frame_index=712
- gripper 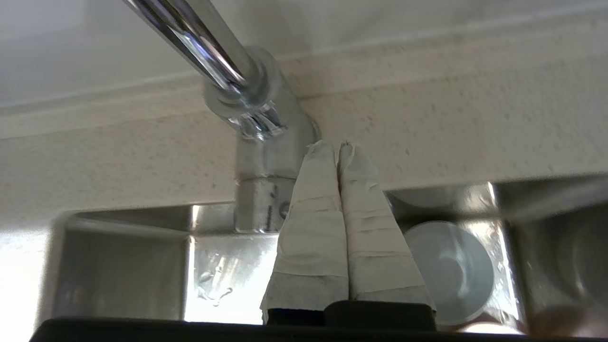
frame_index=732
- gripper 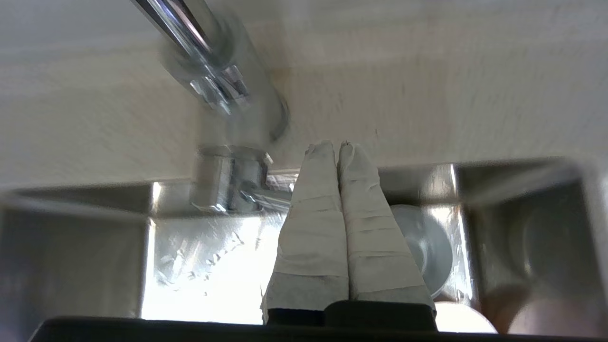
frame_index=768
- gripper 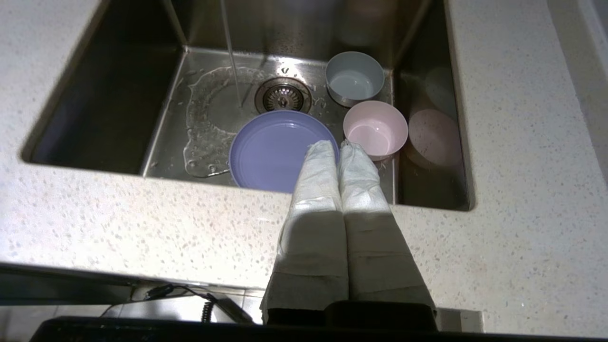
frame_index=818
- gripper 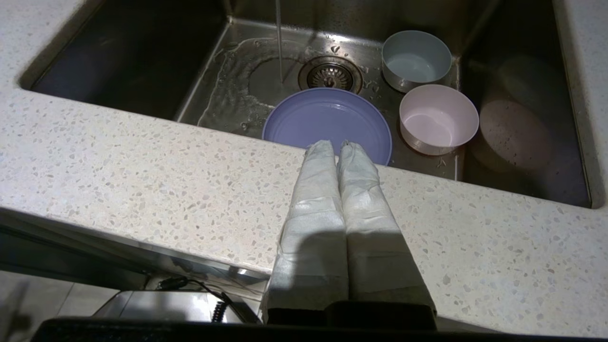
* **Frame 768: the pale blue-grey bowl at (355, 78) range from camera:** 65.3cm
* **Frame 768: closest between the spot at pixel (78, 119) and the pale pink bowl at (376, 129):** The spot at pixel (78, 119)
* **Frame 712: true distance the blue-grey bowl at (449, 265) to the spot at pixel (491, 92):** 25.0cm
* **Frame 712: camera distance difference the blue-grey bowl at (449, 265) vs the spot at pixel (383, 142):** 15.1cm
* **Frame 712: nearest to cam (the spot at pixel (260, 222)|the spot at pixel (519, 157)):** The spot at pixel (260, 222)
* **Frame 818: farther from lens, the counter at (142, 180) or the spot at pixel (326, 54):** The spot at pixel (326, 54)
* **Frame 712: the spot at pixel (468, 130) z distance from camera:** 24.4cm
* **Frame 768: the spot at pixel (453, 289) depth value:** 29.3cm
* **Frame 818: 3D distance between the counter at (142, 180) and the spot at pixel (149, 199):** 1.6cm
